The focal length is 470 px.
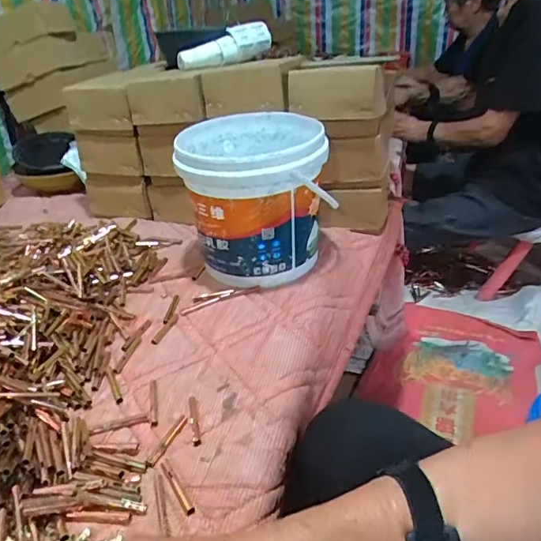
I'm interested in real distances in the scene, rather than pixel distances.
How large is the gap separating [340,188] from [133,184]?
1.198ft

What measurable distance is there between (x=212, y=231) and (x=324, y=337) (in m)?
0.204

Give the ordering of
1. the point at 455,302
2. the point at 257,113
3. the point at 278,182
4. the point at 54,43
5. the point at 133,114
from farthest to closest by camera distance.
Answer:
1. the point at 455,302
2. the point at 54,43
3. the point at 133,114
4. the point at 257,113
5. the point at 278,182

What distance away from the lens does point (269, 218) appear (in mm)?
608

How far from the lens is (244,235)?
0.622 meters

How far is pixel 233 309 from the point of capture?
0.626 meters

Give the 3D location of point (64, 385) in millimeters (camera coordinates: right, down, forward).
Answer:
(-222, 124, 502)

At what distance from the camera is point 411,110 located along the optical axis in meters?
1.397

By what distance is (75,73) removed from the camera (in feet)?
3.316

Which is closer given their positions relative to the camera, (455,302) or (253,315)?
(253,315)

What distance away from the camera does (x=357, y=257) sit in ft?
2.543

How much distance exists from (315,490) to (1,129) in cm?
112.6

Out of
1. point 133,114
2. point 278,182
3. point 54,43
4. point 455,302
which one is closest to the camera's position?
point 278,182

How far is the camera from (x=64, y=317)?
59.4cm

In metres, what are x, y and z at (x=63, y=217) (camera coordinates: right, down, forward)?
(-0.413, -0.105, 0.927)

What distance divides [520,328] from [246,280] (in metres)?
0.983

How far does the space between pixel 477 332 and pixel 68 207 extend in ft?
3.549

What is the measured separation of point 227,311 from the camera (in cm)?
62.2

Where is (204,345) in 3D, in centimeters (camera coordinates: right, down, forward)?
(-8.1, 9.1, 57.2)

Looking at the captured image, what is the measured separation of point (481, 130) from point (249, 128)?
794 millimetres

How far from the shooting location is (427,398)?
1.092 metres

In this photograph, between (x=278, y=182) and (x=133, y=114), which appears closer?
(x=278, y=182)

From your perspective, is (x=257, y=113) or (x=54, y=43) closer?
(x=257, y=113)
